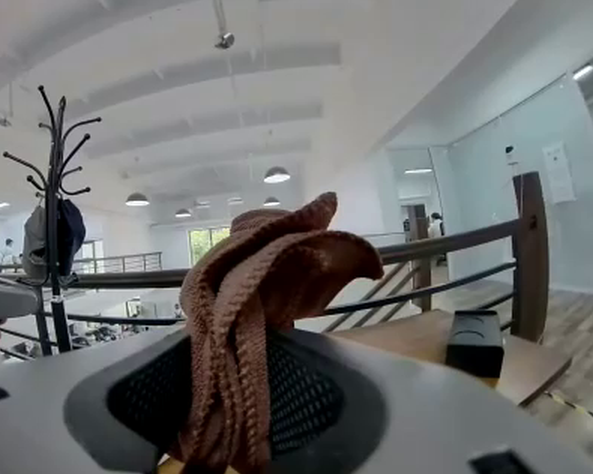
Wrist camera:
which is nearer, the spot at pixel (159, 149) or the cloth @ (246, 308)
Answer: the cloth @ (246, 308)
What distance is the spot at pixel (158, 126) from the camera at?
Answer: about 3.62 m
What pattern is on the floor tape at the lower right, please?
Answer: Black and yellow stripes
Which of the two, the spot at pixel (234, 266) or the spot at pixel (213, 117), is further from the camera?
Answer: the spot at pixel (213, 117)
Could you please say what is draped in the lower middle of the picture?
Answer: A brown cloth
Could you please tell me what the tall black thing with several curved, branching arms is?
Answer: A coat rack
Tell me how far it is between the cloth @ (246, 308) and the spot at pixel (182, 158).
Answer: about 5.83 m
